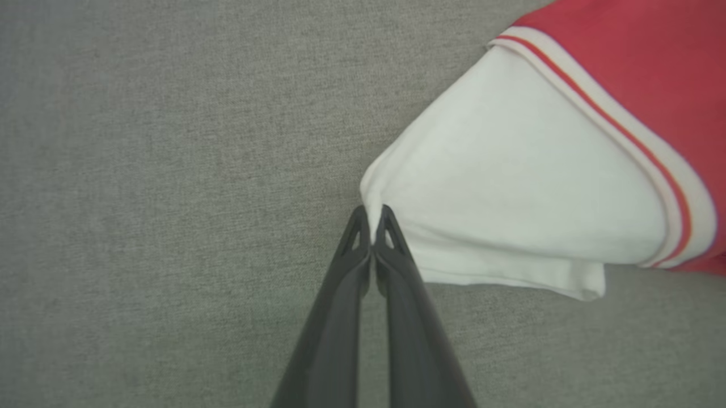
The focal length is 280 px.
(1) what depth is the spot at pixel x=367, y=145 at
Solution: 0.127 meters.
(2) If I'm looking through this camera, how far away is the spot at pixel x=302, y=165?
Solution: 0.126 meters.
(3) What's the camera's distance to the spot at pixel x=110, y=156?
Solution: 0.126 meters.
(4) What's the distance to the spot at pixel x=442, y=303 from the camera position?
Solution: 0.121 meters.
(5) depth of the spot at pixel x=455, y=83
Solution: 0.131 meters.
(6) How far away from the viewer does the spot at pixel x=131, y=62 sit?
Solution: 0.133 meters.
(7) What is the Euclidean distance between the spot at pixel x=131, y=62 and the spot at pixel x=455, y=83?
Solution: 0.160 meters.
